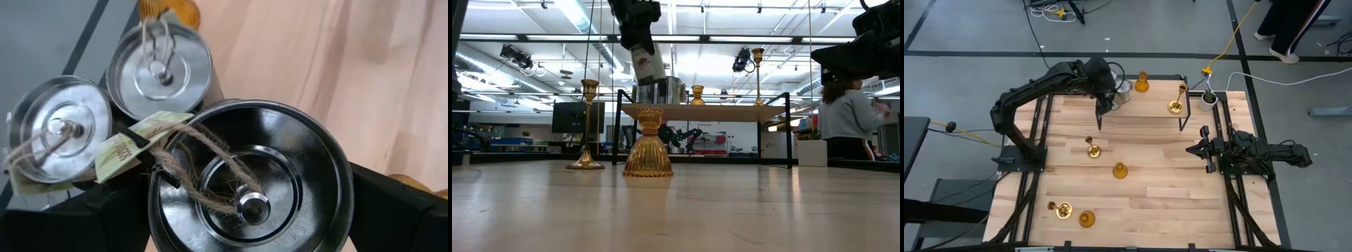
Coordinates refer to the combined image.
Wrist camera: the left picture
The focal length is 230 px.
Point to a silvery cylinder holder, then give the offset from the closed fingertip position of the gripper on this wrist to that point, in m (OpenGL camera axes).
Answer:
[254,209], offset (0.000, -0.010, 0.028)

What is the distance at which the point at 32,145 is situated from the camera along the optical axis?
0.508 ft

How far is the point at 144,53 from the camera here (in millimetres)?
157

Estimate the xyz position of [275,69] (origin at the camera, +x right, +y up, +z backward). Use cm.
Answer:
(5.3, 6.3, -24.3)

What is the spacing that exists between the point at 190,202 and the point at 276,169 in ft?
0.125

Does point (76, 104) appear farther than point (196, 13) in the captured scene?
No

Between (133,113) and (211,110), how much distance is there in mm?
84

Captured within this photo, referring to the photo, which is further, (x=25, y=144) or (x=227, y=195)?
(x=25, y=144)

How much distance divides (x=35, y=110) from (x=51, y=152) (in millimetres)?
34

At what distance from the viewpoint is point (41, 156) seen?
0.508 feet

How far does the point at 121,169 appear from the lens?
0.254 ft

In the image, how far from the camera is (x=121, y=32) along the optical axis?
1.421 meters

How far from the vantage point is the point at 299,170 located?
0.311ft

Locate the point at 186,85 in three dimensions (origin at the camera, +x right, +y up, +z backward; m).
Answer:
(-0.026, 0.028, -0.152)

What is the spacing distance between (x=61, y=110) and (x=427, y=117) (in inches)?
19.01

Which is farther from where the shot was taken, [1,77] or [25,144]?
[1,77]

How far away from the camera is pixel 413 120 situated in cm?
36.0

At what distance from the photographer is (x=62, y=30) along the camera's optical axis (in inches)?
57.73
